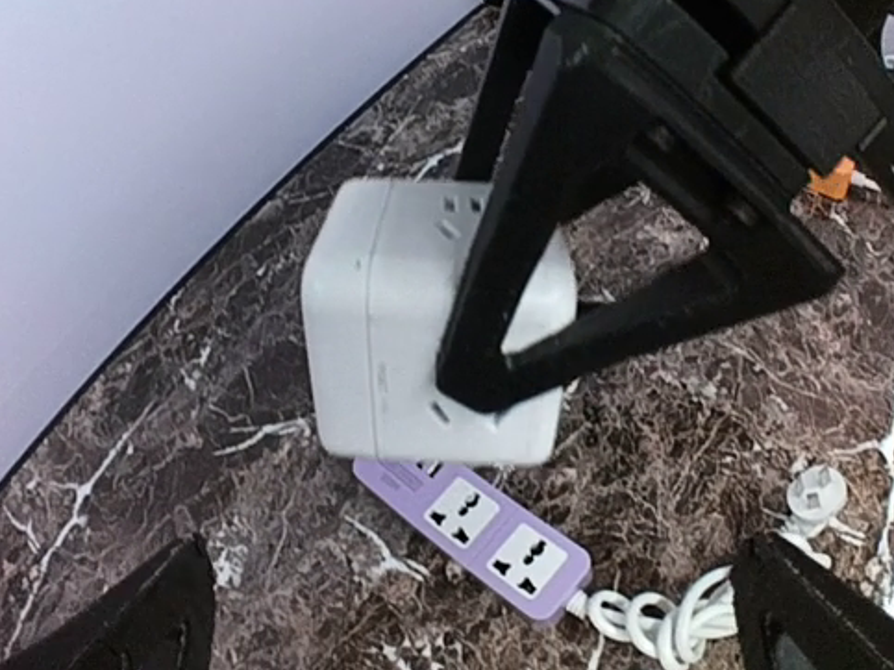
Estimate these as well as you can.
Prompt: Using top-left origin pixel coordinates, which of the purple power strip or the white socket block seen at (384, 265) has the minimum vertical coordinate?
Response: the white socket block

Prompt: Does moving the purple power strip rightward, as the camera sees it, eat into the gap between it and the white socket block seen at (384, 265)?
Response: no

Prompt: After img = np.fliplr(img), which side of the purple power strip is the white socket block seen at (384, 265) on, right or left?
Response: right

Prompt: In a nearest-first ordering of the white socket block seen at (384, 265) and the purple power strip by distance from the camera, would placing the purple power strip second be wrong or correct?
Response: correct

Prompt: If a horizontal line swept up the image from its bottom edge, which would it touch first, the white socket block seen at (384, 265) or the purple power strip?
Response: the purple power strip

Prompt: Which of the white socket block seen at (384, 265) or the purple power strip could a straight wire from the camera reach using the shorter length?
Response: the white socket block

